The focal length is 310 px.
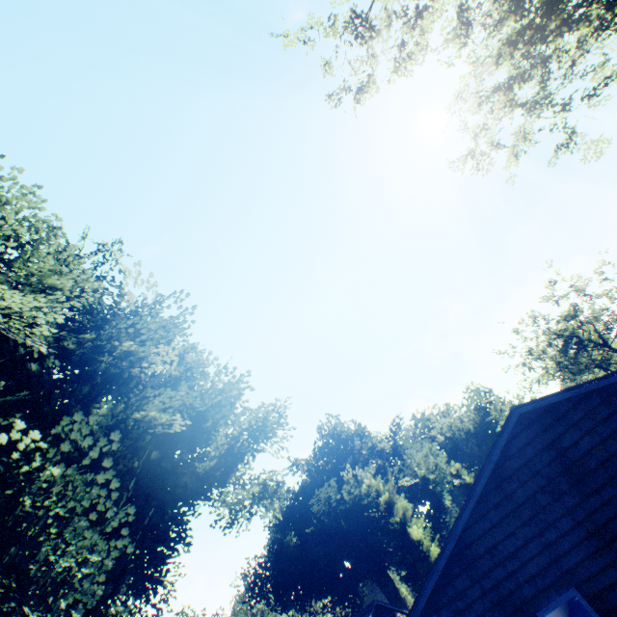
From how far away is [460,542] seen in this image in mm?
8164

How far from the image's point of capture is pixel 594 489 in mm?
7215

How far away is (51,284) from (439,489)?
49.8 m

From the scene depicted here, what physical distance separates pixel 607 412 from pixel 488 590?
5.26m

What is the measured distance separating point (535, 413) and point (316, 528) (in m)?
38.0

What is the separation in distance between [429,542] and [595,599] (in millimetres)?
28375

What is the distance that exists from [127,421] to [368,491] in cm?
2876

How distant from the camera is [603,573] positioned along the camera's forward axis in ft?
21.7

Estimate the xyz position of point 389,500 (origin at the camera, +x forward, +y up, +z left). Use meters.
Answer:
(32.41, -20.20, -8.56)

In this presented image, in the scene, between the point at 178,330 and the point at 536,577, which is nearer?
the point at 536,577

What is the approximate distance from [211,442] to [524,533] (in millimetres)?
27007

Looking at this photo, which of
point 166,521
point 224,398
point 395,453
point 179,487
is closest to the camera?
point 166,521

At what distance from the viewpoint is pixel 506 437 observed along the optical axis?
815 cm

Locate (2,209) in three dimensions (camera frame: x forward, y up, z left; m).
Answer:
(19.91, 6.38, 19.75)

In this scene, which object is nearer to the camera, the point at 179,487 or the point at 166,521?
the point at 166,521

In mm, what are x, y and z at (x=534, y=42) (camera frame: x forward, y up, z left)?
(10859, 9349, -7958)

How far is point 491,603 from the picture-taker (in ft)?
24.2

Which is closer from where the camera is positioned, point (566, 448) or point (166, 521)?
point (566, 448)

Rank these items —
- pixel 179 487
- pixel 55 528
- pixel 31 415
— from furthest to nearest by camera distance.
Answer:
pixel 179 487 > pixel 31 415 > pixel 55 528

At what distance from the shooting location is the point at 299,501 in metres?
47.0

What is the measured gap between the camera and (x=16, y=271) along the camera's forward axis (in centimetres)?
1880

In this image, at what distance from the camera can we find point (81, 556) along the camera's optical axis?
13.8 m

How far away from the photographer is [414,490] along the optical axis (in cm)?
4428
